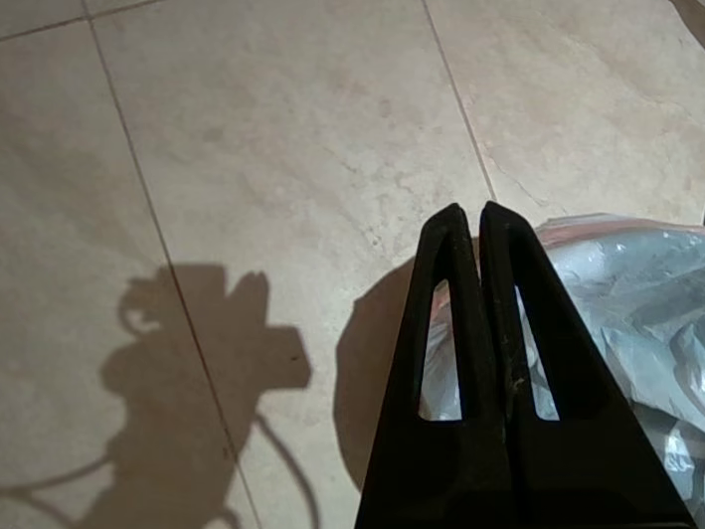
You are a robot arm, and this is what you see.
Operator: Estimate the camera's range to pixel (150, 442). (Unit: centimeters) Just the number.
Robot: 59.4
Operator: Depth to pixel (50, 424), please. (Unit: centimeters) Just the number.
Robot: 59.2
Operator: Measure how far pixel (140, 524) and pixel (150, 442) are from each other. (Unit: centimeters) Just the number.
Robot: 7.0
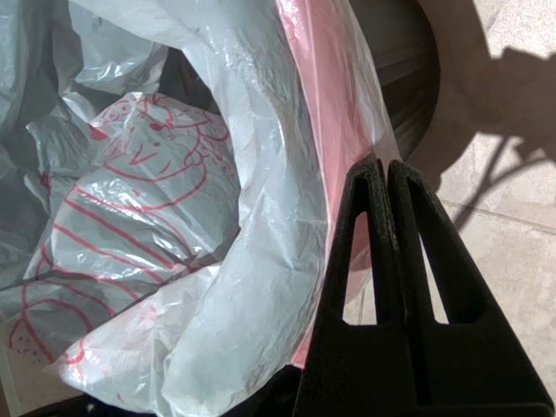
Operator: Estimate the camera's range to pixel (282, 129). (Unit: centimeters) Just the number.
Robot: 13.3
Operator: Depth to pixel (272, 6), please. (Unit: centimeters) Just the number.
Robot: 13.6
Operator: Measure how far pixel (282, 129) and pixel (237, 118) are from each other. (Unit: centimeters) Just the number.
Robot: 1.5
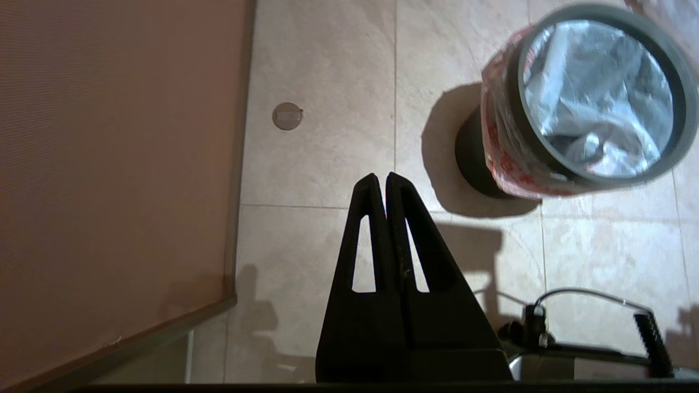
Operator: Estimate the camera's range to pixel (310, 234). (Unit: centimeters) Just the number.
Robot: 69.2
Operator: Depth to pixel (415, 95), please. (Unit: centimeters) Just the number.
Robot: 75.1
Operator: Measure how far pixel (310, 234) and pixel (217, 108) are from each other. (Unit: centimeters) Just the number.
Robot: 28.2
